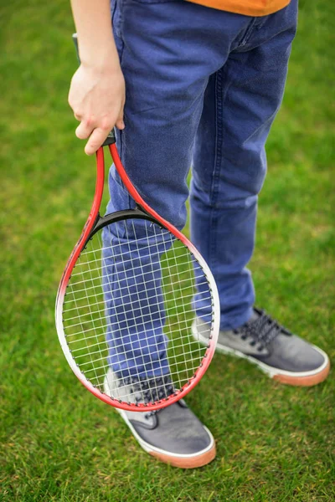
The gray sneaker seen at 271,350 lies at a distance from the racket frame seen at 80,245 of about 47cm.
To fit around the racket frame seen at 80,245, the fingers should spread 22cm.
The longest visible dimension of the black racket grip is 16cm.
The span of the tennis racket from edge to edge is 26cm.
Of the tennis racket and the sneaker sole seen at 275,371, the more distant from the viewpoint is the sneaker sole.
